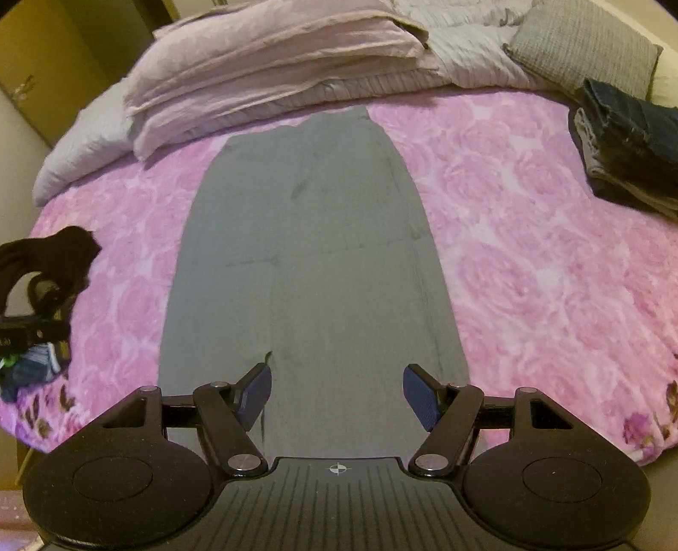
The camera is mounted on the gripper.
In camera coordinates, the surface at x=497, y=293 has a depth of 41 centimeters.
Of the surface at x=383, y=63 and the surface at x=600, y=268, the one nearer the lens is the surface at x=600, y=268.
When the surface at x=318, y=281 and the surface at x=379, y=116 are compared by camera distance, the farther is the surface at x=379, y=116.
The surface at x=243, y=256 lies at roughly 51 centimeters from the camera.
